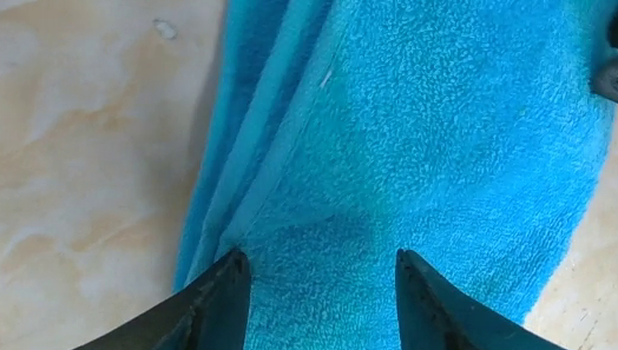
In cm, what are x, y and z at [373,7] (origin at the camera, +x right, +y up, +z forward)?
(1.7, 4.4, 13.5)

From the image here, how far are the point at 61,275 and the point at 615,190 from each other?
0.21 m

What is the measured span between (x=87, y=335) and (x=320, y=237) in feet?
0.24

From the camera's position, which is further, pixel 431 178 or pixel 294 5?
pixel 431 178

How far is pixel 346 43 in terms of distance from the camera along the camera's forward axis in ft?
0.44

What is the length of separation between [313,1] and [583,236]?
16.3 centimetres

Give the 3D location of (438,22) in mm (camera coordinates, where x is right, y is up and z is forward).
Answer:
(36, 42, 142)

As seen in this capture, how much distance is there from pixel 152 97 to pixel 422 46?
2.93 inches

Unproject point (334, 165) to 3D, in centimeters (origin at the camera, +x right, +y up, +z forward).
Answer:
(0.7, 0.3, 14.5)

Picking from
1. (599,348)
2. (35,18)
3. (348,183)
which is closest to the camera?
(35,18)

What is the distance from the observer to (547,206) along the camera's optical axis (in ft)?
0.58

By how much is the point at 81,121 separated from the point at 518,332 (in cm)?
11.2

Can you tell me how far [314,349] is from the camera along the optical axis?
161mm

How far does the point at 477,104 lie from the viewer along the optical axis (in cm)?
15.3

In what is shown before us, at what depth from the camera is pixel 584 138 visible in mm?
171

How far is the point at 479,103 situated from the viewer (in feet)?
0.50

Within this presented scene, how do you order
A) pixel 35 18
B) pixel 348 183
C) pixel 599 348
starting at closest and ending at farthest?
1. pixel 35 18
2. pixel 348 183
3. pixel 599 348

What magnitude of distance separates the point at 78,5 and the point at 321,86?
0.203 ft

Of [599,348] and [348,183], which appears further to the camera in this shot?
[599,348]

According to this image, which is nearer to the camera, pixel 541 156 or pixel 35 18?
pixel 35 18

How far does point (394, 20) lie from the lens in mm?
138

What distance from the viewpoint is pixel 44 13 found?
0.12 m

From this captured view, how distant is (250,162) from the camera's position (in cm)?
13.9
